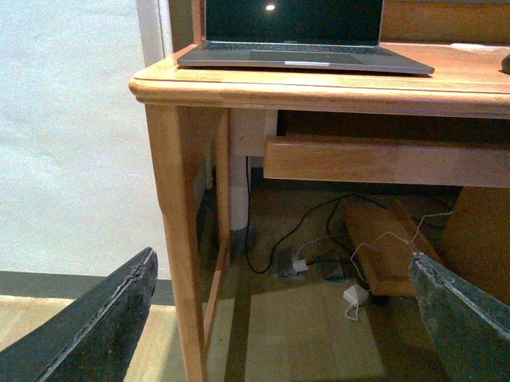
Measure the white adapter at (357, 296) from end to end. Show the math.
Actual span ≈ 5.7 cm
Endpoints: (349, 288), (363, 302)
Apparent span = √((363 − 349)² + (302 − 288)²) = 20 px
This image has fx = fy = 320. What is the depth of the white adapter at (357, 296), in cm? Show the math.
Distance = focal length × actual span ÷ apparent span = 320 × 5.7 ÷ 20 = 91.2 cm
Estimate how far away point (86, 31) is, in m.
0.569
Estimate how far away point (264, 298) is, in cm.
97.6
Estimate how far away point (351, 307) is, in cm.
95.5
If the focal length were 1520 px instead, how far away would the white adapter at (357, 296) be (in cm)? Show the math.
Distance = focal length × actual span ÷ apparent span = 1520 × 5.7 ÷ 20 = 433.2 cm
